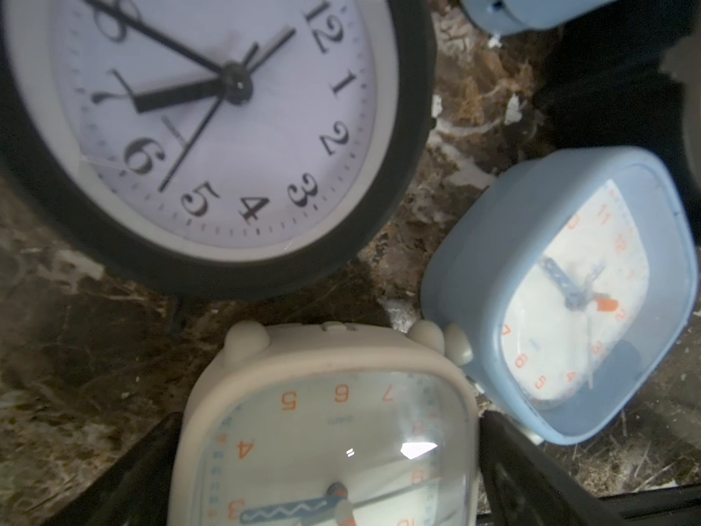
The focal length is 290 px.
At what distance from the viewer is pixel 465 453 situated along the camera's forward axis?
0.089 meters

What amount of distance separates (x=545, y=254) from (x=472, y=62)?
0.072 m

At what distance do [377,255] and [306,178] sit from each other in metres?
0.054

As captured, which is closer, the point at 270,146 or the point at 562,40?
the point at 270,146

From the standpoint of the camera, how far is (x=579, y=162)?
10.2cm

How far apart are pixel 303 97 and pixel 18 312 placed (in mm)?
100

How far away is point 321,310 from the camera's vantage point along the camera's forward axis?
0.113m

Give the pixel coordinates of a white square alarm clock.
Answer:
(323, 432)

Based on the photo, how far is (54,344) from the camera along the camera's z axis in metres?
0.084

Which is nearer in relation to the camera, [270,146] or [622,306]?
[270,146]

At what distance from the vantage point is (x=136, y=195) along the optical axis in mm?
57

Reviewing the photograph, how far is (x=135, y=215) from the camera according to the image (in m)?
0.057

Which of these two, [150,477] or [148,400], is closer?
[150,477]

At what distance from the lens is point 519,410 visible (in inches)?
4.13

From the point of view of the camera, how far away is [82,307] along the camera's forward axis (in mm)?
85

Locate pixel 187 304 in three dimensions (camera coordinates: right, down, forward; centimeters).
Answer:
(-5.5, 1.3, 9.6)

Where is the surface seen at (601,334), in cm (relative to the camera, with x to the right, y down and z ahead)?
(10.3, 2.8, 12.9)
